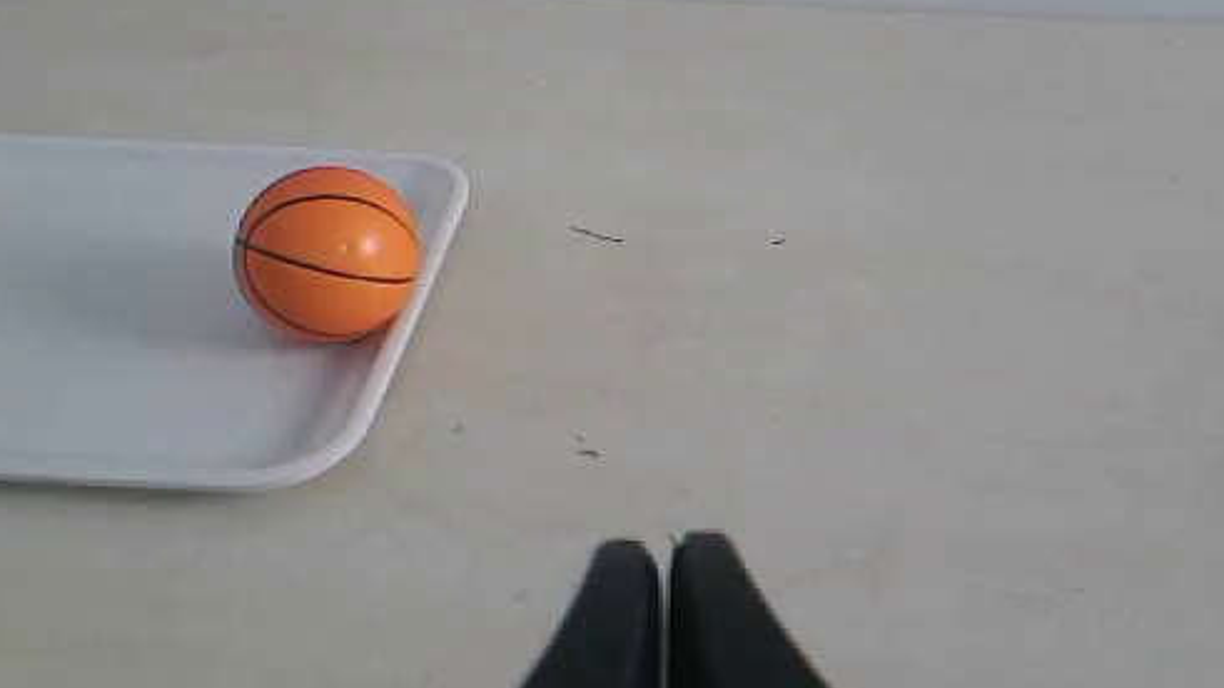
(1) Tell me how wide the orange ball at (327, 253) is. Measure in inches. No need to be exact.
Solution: 2 in or so.
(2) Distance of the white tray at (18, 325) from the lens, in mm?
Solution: I'd say 439 mm.
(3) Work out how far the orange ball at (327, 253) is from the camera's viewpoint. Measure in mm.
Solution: Around 392 mm.
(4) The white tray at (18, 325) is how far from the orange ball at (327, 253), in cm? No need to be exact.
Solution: It comes to 13 cm.
